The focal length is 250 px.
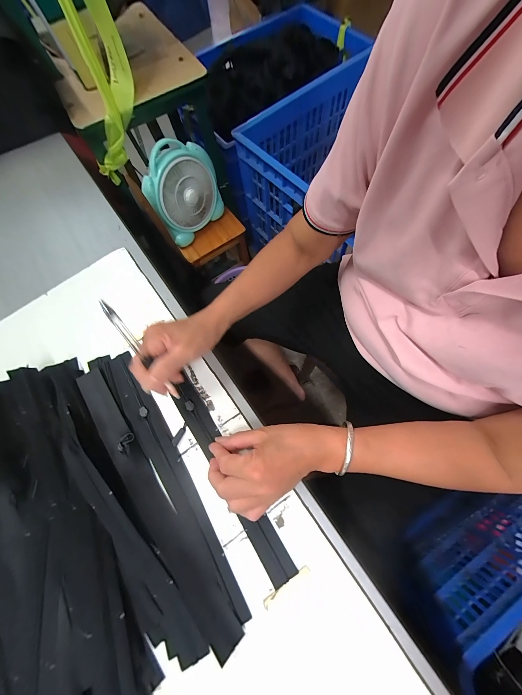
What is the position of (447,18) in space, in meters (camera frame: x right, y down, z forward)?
(0.110, -0.195, 0.146)

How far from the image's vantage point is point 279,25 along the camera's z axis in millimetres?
1112

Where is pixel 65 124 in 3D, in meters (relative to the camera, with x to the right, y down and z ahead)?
(-0.433, -0.493, 0.546)

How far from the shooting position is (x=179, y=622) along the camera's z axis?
0.257 meters

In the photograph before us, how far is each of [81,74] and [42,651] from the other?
0.990 m

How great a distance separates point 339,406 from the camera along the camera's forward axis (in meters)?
1.028

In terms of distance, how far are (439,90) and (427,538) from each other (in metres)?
0.794

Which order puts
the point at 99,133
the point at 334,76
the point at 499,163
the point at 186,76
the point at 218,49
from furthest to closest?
the point at 218,49, the point at 334,76, the point at 186,76, the point at 99,133, the point at 499,163

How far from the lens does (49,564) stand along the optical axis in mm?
253

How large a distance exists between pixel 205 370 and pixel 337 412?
810 mm

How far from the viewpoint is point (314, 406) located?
40.54 inches

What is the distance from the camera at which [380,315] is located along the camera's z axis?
0.328m

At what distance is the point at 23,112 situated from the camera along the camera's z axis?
498 mm

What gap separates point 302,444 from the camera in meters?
0.269

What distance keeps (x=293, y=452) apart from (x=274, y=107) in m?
0.978

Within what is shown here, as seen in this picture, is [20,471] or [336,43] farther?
[336,43]

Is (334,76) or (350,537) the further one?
(334,76)

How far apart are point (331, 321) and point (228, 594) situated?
0.442 m

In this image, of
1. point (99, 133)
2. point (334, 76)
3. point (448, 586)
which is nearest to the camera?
point (448, 586)

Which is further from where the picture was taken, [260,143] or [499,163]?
[260,143]

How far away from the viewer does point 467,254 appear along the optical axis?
20.8cm

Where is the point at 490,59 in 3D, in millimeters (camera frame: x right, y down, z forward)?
(128, -162, 138)

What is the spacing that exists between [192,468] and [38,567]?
167 mm
